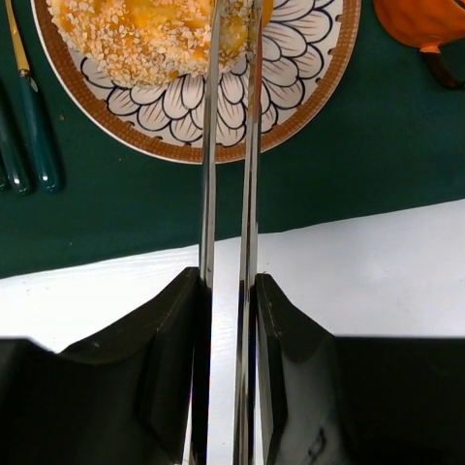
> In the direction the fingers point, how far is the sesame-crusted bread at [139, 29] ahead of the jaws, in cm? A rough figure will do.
approximately 12 cm
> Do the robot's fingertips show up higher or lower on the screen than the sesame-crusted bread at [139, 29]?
lower
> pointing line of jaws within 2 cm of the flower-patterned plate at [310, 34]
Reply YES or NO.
NO
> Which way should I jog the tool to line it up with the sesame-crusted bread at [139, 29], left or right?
left
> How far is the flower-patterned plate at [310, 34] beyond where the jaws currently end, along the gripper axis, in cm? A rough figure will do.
approximately 19 cm
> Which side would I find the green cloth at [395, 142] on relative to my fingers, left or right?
right
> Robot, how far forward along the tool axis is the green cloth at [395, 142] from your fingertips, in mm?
approximately 164 mm
